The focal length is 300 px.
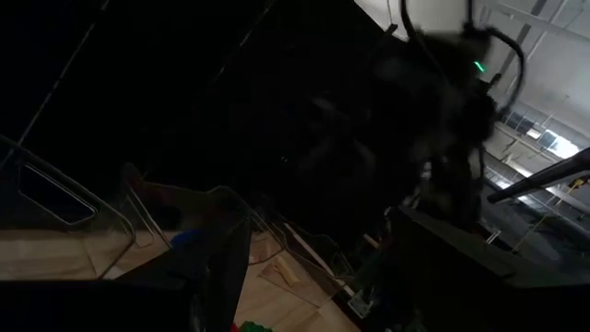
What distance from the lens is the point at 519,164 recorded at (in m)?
3.432

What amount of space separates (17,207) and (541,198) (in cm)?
453.9

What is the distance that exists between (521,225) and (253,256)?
406.0 centimetres

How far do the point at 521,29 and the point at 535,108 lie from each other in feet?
3.341

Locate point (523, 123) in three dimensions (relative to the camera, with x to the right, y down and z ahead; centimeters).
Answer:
(237.6, -48.3, 310.4)

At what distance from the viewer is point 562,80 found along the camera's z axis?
100.08 inches

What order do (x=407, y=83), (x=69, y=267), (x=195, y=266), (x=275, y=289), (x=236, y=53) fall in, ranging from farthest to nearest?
(x=236, y=53) → (x=275, y=289) → (x=69, y=267) → (x=407, y=83) → (x=195, y=266)

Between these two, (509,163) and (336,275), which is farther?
(509,163)

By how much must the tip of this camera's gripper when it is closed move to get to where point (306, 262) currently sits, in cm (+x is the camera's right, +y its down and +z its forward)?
(1.5, 23.3, 69.6)

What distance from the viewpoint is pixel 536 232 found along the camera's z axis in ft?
11.612

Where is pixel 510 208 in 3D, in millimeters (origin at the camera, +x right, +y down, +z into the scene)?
(2585, 483, 3583)

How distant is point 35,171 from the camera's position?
27.3cm

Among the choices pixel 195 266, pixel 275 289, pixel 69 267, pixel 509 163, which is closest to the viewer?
pixel 195 266

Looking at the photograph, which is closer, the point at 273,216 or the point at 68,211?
the point at 68,211

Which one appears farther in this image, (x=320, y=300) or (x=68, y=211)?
(x=320, y=300)

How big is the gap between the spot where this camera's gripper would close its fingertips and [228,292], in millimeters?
44

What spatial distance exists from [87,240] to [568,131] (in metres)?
3.958

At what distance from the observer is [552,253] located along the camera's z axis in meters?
3.516

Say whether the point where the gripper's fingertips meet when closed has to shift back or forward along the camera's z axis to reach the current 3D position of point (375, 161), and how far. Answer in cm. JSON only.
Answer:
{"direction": "forward", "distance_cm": 18.1}

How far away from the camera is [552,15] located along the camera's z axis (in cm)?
212.0

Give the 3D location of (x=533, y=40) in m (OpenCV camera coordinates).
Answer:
(1.927, -1.051, 2.408)

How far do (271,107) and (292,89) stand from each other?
0.132 m

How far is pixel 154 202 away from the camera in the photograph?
1.497 feet

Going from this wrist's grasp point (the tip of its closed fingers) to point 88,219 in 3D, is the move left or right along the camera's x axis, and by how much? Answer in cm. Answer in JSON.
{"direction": "left", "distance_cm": 21.5}

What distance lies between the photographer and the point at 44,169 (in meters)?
0.271

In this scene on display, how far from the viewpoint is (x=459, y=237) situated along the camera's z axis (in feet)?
0.255

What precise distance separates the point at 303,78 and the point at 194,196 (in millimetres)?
1048
